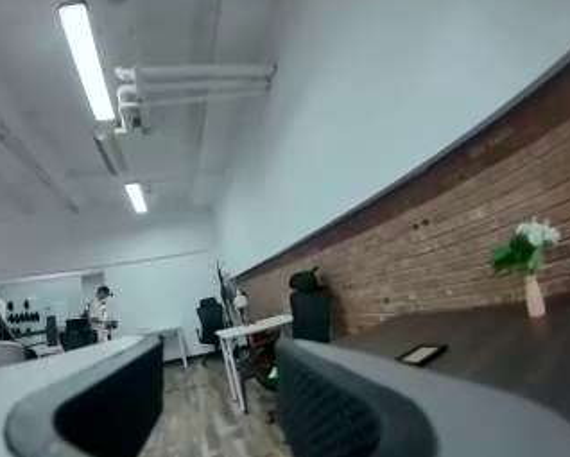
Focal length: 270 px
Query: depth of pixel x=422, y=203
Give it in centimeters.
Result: approximately 134.9 cm
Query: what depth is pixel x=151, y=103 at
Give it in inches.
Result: approximately 75.5 in
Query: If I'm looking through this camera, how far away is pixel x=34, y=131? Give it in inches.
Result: approximately 88.3 in
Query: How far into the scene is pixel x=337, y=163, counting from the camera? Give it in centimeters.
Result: approximately 168.5 cm
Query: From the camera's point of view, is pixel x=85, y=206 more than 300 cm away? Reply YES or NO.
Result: YES
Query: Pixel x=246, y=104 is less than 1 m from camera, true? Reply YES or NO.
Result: NO
